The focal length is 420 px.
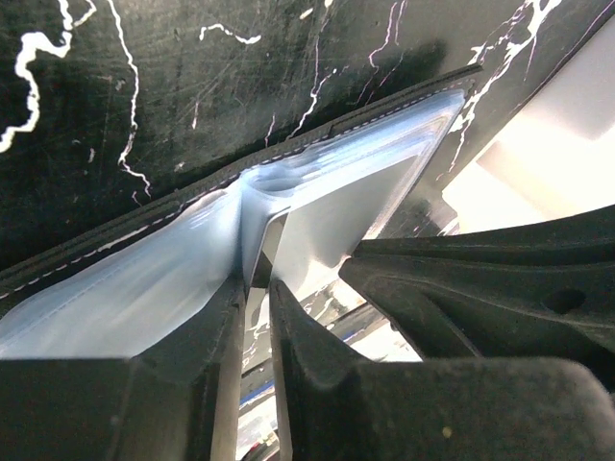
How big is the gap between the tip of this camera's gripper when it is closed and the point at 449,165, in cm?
11.8

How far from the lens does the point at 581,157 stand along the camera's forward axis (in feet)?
0.65

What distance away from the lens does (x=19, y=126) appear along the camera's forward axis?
0.192ft

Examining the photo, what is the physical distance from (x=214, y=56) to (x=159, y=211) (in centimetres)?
3.6

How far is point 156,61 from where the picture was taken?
6.6 centimetres

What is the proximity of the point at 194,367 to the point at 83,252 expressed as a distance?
0.04 m

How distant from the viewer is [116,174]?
78mm

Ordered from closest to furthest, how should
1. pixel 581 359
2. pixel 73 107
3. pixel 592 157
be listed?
pixel 73 107, pixel 581 359, pixel 592 157

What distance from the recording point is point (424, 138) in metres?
0.13

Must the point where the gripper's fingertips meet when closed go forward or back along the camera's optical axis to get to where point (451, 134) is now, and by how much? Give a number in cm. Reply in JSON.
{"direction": "forward", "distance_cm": 3.3}

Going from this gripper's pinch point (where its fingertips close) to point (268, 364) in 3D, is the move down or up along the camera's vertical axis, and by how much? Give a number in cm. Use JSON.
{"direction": "down", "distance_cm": 8.5}

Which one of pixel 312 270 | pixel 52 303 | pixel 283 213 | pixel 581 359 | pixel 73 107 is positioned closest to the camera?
pixel 73 107

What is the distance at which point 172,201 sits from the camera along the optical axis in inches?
3.59

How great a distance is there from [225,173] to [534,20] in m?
0.12

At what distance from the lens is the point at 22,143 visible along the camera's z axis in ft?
0.20

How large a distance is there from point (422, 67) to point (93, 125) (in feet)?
0.31

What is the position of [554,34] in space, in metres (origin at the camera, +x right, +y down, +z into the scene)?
(0.093, -0.075, 0.168)

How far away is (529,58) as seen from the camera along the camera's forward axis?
17.0cm

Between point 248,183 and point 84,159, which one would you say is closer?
point 84,159

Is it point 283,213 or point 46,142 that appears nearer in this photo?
point 46,142

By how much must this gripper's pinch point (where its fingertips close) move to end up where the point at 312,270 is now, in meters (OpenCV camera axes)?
(0.021, -0.004, 0.014)

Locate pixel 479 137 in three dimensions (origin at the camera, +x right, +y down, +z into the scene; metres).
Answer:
(0.081, -0.044, 0.206)

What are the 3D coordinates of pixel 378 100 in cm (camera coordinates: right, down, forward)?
(2.0, -3.7, 12.0)

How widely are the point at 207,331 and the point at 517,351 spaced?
0.349 ft

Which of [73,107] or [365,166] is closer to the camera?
[73,107]

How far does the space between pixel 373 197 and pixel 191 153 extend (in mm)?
73

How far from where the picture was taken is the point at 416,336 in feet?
0.55
